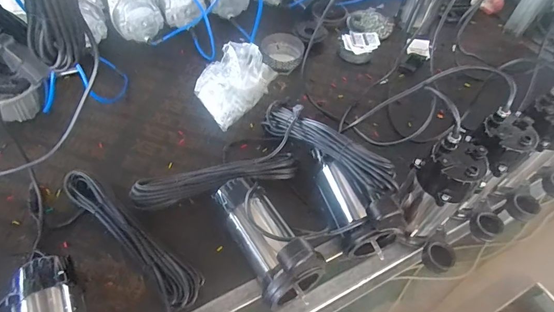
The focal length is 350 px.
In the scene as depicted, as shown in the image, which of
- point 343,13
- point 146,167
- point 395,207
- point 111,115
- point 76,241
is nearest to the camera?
point 395,207

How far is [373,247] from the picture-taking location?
2.194 ft

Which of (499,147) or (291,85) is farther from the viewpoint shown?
(291,85)

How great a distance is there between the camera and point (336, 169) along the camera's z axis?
2.328 ft

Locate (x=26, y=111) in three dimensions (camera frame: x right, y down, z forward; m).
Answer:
(-0.590, -0.104, 0.818)

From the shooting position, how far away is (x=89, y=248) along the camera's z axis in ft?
2.209

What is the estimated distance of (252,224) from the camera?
645 millimetres

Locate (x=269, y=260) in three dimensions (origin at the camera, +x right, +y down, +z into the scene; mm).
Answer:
(-13, 182, 618)

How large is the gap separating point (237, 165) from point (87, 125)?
1.323 ft

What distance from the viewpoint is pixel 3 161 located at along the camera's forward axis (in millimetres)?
806

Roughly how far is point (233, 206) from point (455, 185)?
376 mm

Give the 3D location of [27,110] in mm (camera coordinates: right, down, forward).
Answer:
(-588, -108, 817)

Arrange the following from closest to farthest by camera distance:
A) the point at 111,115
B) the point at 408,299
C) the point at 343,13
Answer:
1. the point at 111,115
2. the point at 343,13
3. the point at 408,299

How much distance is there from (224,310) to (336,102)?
58.0 centimetres

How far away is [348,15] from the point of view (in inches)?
45.18

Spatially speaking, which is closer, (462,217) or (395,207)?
(395,207)

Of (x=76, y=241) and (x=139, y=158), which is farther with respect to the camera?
(x=139, y=158)

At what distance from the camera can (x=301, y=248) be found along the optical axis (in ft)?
1.726

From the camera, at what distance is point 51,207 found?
2.303 ft

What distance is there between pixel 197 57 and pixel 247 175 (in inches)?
16.80

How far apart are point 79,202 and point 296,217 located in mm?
443

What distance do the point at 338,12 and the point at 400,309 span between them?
111.7 centimetres

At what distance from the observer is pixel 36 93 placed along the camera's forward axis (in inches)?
32.24
